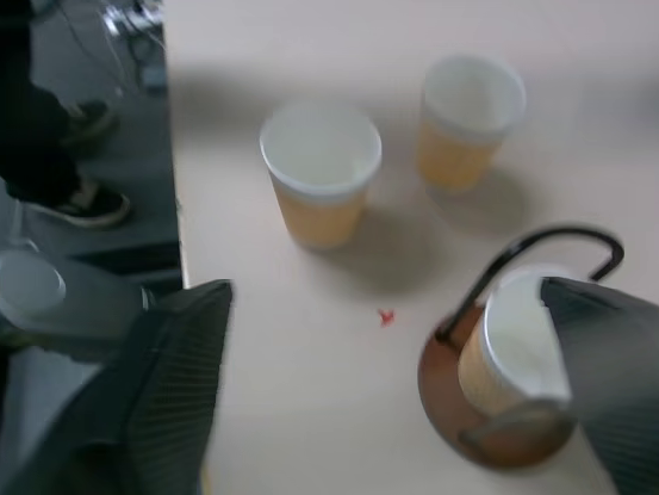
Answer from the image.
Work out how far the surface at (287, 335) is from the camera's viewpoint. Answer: 12.5 in
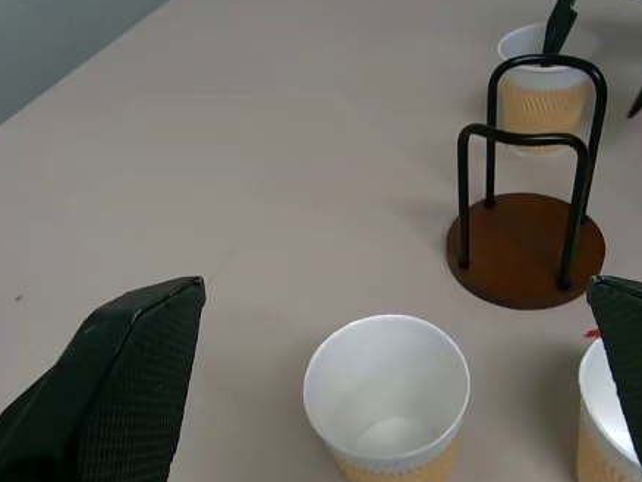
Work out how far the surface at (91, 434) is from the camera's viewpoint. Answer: 2.4 in
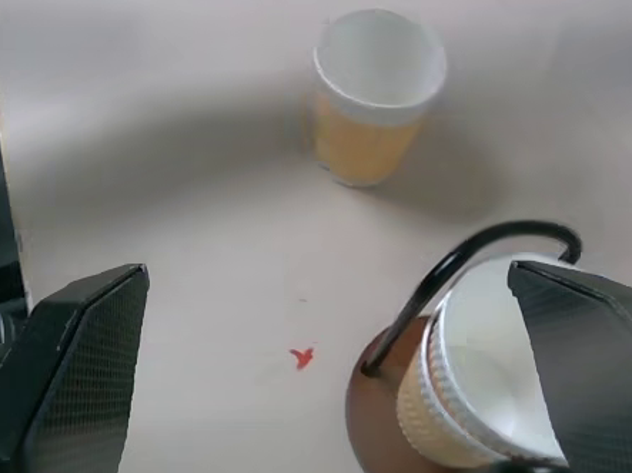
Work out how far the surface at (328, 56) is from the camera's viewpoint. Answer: 12.5 in
